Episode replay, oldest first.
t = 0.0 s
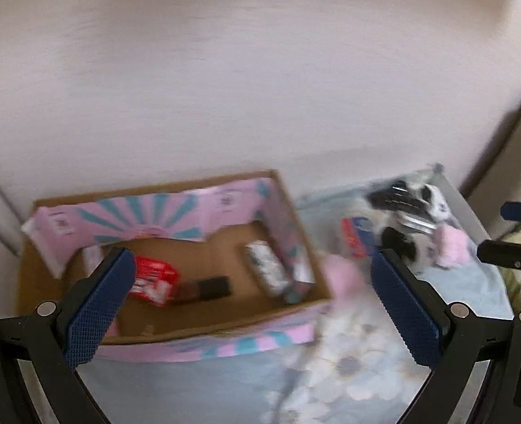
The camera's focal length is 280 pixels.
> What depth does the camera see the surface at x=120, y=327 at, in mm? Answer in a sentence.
Looking through the camera, the surface at x=120, y=327 is about 285 millimetres away.
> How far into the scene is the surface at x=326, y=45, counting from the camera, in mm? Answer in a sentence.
The surface at x=326, y=45 lies at roughly 250 millimetres from the camera.
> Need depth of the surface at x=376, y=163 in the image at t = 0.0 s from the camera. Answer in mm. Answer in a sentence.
The distance between the lens and the surface at x=376, y=163 in the image at t = 0.0 s is 421 millimetres.
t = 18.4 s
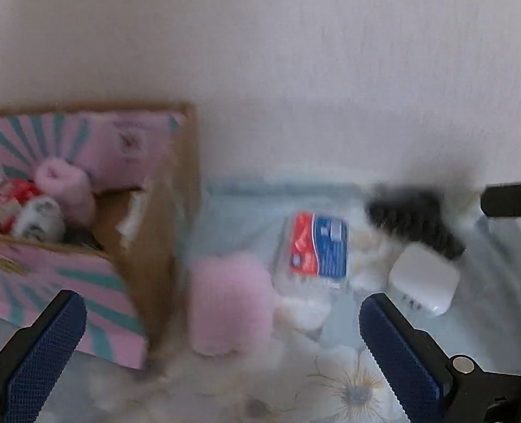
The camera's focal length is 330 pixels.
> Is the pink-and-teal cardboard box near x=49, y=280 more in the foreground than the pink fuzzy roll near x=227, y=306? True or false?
True.
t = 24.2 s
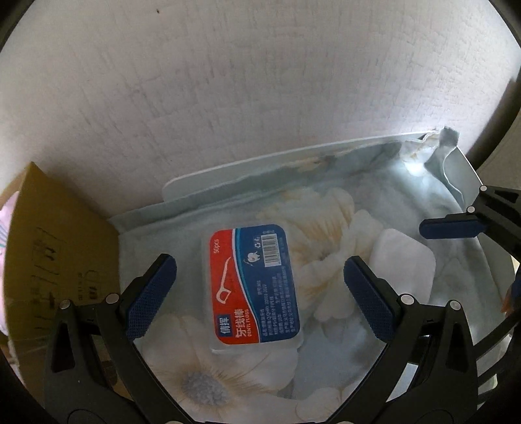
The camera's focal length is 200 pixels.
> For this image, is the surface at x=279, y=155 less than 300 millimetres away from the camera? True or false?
True.
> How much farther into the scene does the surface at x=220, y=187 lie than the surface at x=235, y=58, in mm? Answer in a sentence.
The additional distance from the camera to the surface at x=220, y=187, beyond the surface at x=235, y=58, is 74 millimetres.
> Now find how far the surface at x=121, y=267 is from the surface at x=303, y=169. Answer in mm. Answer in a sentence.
A straight line from the surface at x=303, y=169 to the surface at x=121, y=267 would be 188 millimetres long.
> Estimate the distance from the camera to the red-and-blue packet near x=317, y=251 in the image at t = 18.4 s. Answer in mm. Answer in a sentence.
The red-and-blue packet near x=317, y=251 in the image at t = 18.4 s lies at roughly 262 millimetres from the camera.
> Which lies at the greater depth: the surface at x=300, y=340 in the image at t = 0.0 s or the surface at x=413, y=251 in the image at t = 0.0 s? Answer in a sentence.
Comparing the surface at x=300, y=340 in the image at t = 0.0 s with the surface at x=413, y=251 in the image at t = 0.0 s, the object at greater depth is the surface at x=413, y=251 in the image at t = 0.0 s.
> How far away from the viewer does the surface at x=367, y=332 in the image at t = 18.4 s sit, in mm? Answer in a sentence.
The surface at x=367, y=332 in the image at t = 18.4 s sits 100 millimetres from the camera.
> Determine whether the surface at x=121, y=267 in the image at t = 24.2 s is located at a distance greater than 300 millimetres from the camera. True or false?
False.
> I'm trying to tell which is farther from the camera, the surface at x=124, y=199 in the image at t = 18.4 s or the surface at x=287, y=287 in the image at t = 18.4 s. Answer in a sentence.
Of the two, the surface at x=124, y=199 in the image at t = 18.4 s and the surface at x=287, y=287 in the image at t = 18.4 s, the farther is the surface at x=124, y=199 in the image at t = 18.4 s.
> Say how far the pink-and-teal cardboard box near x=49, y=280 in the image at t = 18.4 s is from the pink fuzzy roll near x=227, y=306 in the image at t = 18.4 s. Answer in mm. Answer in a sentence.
The distance from the pink-and-teal cardboard box near x=49, y=280 in the image at t = 18.4 s to the pink fuzzy roll near x=227, y=306 in the image at t = 18.4 s is 119 millimetres.
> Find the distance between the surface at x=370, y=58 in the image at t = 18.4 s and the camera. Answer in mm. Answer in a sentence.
The camera sees the surface at x=370, y=58 in the image at t = 18.4 s at a depth of 260 millimetres.
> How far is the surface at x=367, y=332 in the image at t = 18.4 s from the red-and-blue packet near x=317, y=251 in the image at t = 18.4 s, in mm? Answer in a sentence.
The distance separating the surface at x=367, y=332 in the image at t = 18.4 s and the red-and-blue packet near x=317, y=251 in the image at t = 18.4 s is roughly 162 millimetres.
